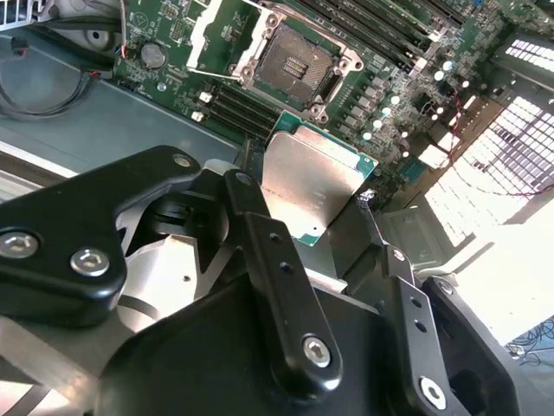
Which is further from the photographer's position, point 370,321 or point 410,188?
point 410,188

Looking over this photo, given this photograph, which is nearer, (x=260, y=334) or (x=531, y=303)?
(x=260, y=334)

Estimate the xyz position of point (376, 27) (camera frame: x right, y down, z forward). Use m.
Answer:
(0.082, -0.146, 0.278)

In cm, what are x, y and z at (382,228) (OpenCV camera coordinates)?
(10.0, 2.1, 32.2)

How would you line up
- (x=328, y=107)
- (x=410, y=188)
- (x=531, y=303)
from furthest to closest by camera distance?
1. (x=531, y=303)
2. (x=410, y=188)
3. (x=328, y=107)

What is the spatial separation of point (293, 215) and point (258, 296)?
85 millimetres

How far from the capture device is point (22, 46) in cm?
25.6

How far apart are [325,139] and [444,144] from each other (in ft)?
0.718

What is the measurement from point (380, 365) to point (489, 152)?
0.268 metres

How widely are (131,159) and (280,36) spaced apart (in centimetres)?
23.4

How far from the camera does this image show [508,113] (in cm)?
27.8

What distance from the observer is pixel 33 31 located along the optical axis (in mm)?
303

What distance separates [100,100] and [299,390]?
0.297 metres

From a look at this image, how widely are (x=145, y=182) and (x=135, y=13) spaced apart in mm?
259

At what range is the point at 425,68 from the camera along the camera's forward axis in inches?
11.72

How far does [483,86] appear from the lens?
29.6cm

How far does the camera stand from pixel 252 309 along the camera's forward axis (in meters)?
0.072

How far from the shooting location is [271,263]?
0.077m

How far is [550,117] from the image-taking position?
0.798ft

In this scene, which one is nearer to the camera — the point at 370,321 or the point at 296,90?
the point at 370,321

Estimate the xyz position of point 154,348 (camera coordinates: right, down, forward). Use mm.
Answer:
(-20, 24, 56)

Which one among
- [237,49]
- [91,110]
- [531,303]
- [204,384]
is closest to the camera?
[204,384]

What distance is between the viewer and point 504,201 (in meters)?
0.245
